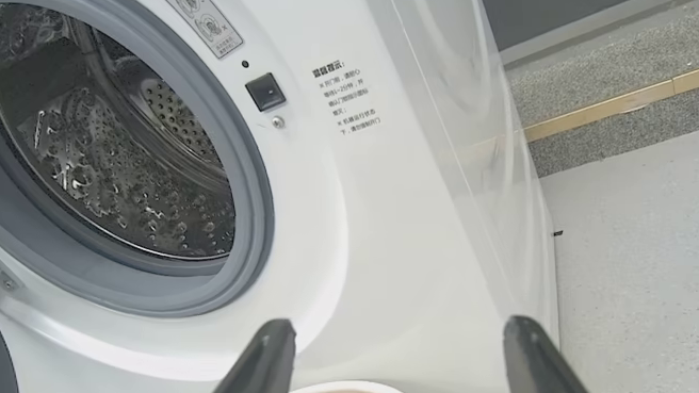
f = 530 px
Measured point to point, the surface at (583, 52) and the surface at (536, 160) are 36.5 centimeters apart.
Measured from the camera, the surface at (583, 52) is 130.5 centimeters away.
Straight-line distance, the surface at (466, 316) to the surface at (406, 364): 9.5 centimeters.
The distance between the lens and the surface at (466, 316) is 46.3 centimeters.
